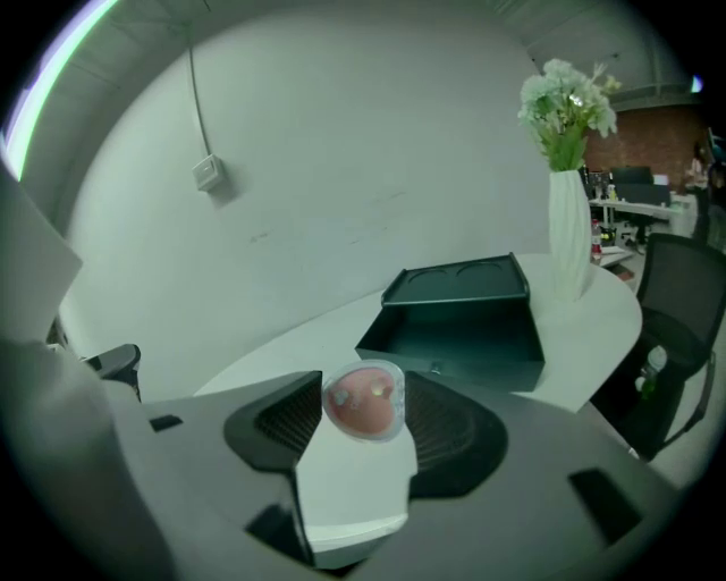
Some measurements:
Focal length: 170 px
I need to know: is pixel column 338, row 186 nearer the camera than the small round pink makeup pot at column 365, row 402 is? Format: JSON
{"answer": false}
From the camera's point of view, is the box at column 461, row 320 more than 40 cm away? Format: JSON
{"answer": false}
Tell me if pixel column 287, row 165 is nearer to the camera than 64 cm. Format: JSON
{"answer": true}
